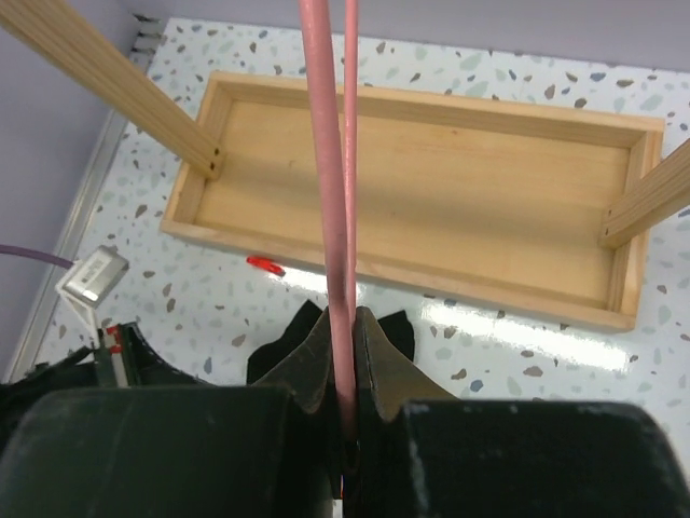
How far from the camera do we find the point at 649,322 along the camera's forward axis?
46.8cm

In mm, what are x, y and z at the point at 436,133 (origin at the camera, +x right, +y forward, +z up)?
(108, 555, 173)

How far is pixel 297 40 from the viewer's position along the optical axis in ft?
2.082

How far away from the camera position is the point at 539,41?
53.4 cm

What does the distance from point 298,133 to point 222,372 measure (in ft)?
1.123

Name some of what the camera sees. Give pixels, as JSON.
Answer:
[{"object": "pink hanger", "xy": [329, 162]}]

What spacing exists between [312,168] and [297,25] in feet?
0.760

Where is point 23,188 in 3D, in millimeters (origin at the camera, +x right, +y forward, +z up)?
(-492, 624, 115)

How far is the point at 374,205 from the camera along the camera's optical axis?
55.3cm

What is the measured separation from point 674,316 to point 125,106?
0.627 meters

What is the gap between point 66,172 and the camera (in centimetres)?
68.1

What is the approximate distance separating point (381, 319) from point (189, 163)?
1.062ft

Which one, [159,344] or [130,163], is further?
[130,163]

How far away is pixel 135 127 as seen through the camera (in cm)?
66.5

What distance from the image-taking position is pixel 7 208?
1.999ft

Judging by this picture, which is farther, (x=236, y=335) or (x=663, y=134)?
(x=236, y=335)

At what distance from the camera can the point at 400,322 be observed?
517mm

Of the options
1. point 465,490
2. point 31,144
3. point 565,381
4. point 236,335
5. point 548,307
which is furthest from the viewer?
point 31,144
